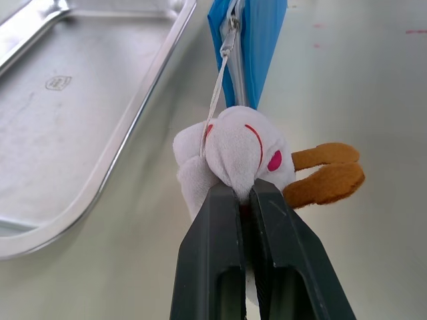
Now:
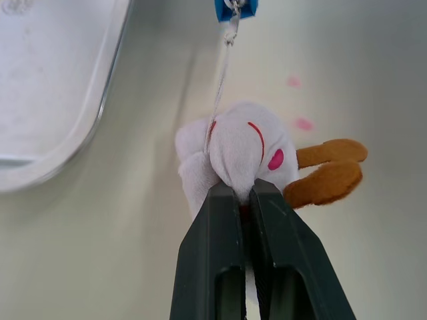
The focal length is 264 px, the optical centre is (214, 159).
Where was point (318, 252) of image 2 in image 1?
on the gripper
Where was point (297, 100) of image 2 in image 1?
hidden
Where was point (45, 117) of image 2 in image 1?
[57, 184]
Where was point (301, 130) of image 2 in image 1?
hidden
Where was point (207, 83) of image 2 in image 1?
hidden
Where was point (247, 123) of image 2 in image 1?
moved
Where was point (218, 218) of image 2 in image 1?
on the gripper
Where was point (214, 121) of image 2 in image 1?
moved
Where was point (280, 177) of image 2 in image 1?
moved
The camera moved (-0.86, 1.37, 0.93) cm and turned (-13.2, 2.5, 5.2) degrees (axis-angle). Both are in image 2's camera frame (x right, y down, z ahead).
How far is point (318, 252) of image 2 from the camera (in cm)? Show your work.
Match in image 1: it moves with the camera, so can't triangulate
Depth ≈ 6.2 cm
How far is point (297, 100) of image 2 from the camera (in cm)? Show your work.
Match in image 1: hidden, so can't triangulate
Depth ≈ 15.6 cm
